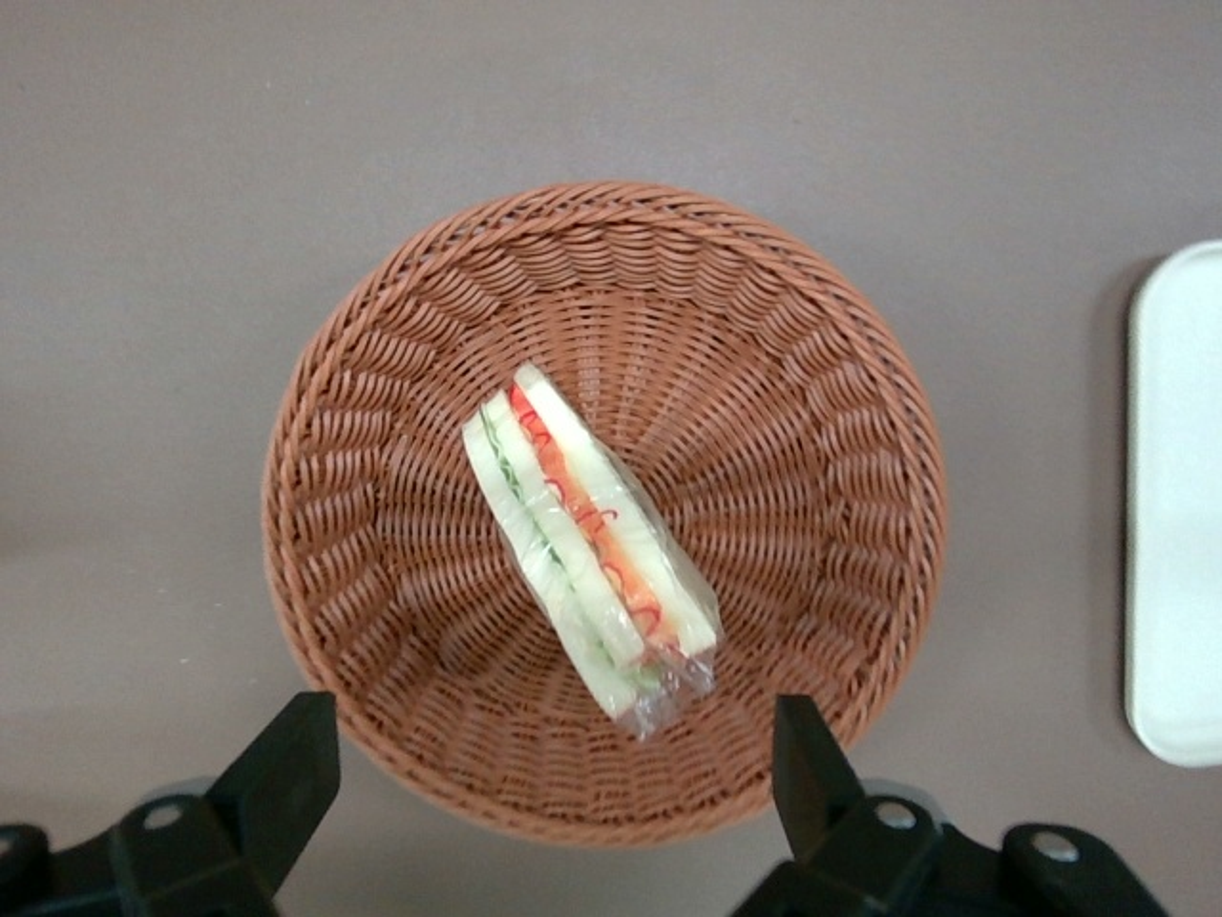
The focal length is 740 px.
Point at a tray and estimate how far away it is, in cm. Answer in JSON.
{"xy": [1175, 501], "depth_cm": 37.0}
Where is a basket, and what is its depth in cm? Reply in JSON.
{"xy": [783, 507], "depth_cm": 35.7}
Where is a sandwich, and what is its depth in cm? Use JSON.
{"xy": [589, 547], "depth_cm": 27.2}
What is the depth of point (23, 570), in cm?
37.0
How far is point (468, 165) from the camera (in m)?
0.342
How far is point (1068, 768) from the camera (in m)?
0.395
